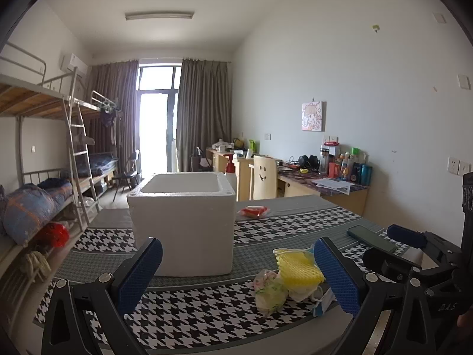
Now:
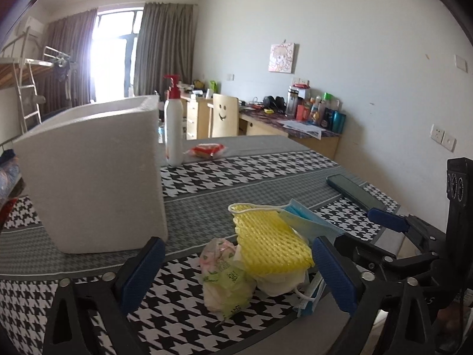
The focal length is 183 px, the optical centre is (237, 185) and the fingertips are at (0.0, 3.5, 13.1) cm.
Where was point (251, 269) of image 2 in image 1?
[286, 281]
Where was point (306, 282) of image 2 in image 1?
[321, 296]
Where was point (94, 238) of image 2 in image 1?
[180, 266]
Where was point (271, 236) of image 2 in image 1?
[299, 266]
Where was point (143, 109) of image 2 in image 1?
[227, 193]
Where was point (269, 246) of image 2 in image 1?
[297, 271]
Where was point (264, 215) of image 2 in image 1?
[295, 255]
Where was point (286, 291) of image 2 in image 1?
[306, 297]
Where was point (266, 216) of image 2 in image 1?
[296, 255]
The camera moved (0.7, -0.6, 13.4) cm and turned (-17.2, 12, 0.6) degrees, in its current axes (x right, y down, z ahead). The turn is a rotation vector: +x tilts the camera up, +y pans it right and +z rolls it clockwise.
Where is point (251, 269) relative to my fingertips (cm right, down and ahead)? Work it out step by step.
Match in image 1: (286, 281)
Lens distortion: too large to triangulate
Estimated depth: about 13.5 cm
Right of the camera: about 1.1 cm
Down from the camera: about 6.8 cm
Offset = (right, down, depth) - fingertips = (1.1, 6.8, 13.5) - (0.0, 3.5, 13.1) = (1.1, 3.3, 0.4) cm
If I closed now, would that point be between the fingertips? no
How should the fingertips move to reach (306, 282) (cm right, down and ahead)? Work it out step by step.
Match in image 1: (321, 296)
Lens distortion: too large to triangulate
Estimated depth: about 16.7 cm
Right of the camera: about 7.4 cm
Down from the camera: about 10.5 cm
Offset = (right, down, depth) - fingertips = (7.4, 10.5, 16.7) - (0.0, 3.5, 13.1) = (7.4, 7.0, 3.6) cm
If I closed now, would that point be between the fingertips? no
